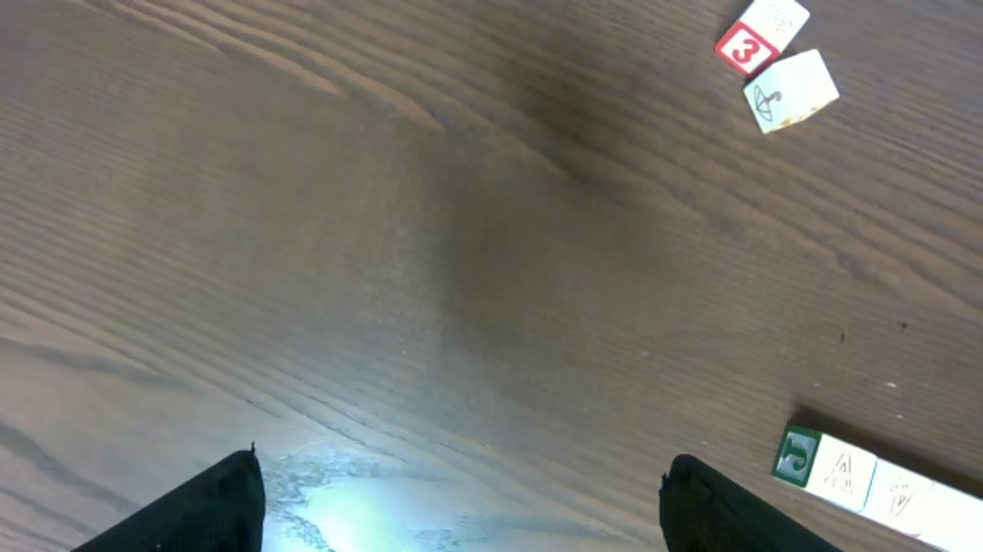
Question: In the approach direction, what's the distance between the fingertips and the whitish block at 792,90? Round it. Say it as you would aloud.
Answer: Nine inches.

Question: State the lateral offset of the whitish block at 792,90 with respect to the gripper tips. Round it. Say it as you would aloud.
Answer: Right: seven inches.

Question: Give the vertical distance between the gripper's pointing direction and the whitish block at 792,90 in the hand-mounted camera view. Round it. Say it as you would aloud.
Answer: Up: two inches.

